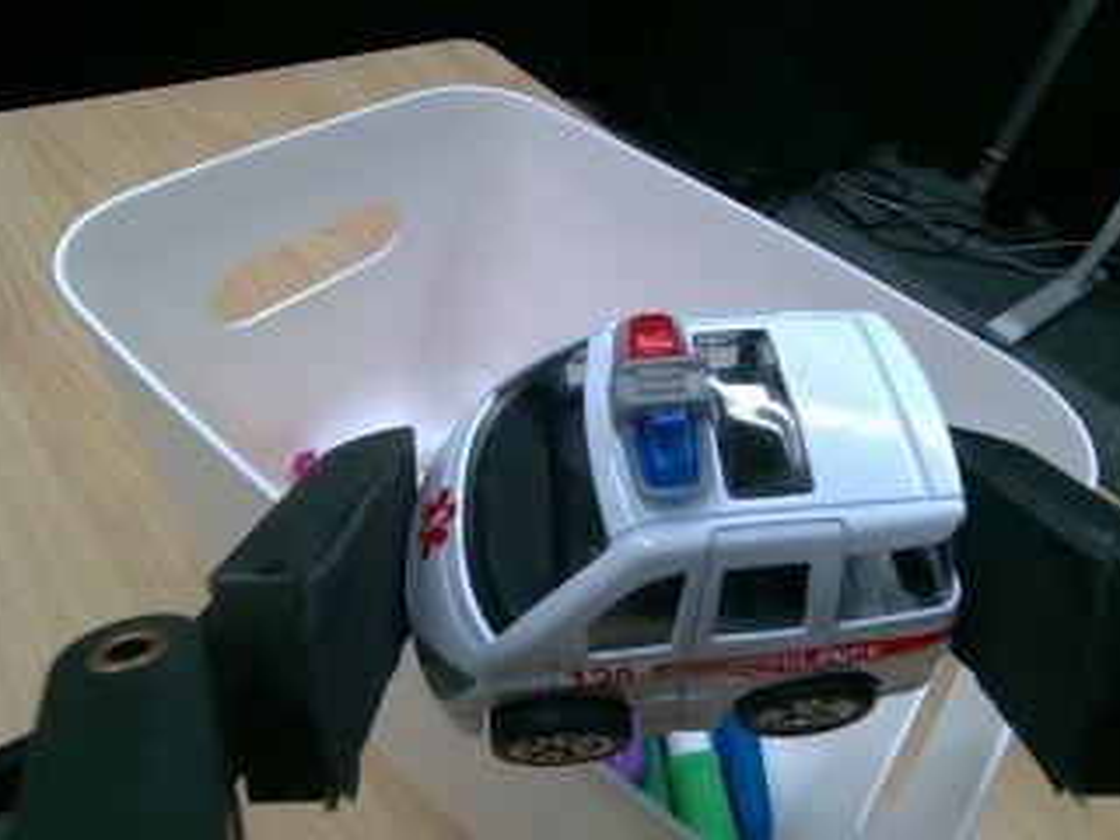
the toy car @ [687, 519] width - 60 millimetres
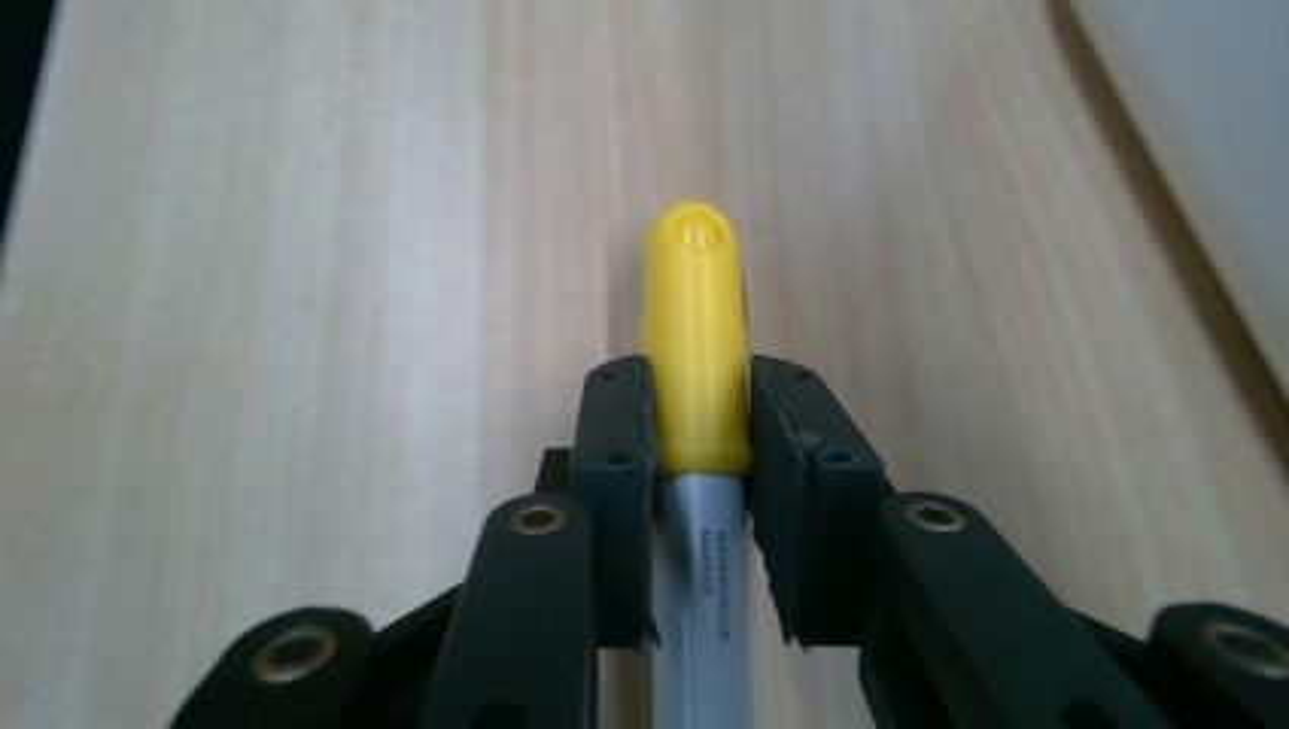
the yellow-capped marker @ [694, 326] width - 15 millimetres
